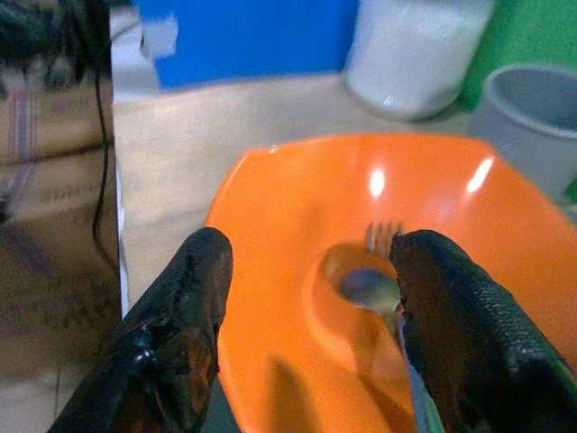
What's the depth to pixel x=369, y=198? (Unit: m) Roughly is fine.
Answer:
0.23 m from the camera.
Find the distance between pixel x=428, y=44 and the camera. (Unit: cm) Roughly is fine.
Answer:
About 29 cm from the camera.
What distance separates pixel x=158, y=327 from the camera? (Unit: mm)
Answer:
Roughly 61 mm from the viewpoint.
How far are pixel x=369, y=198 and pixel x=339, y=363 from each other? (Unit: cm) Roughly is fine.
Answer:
It comes to 10 cm.
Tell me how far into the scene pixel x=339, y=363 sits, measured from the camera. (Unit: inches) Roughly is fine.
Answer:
Around 7 in.
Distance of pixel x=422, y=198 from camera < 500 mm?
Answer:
Yes
